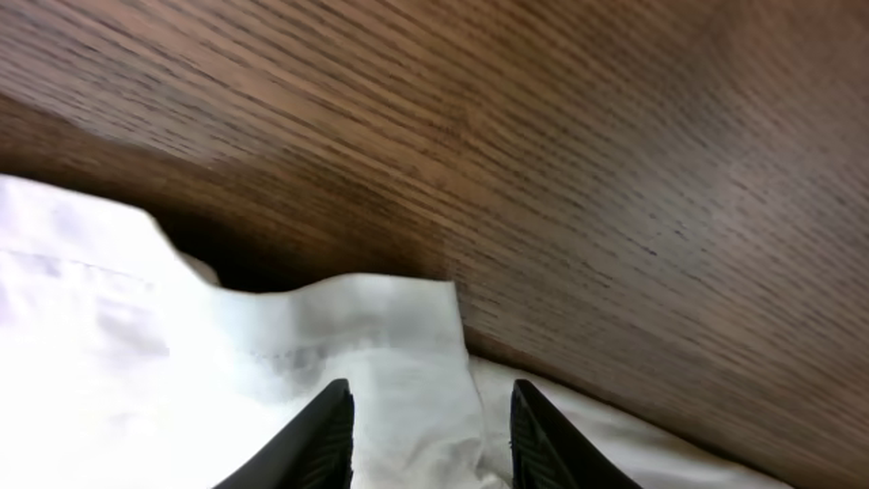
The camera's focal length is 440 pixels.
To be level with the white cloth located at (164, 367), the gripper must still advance 3 centimetres.
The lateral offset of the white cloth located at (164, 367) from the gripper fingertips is 8 centimetres left.
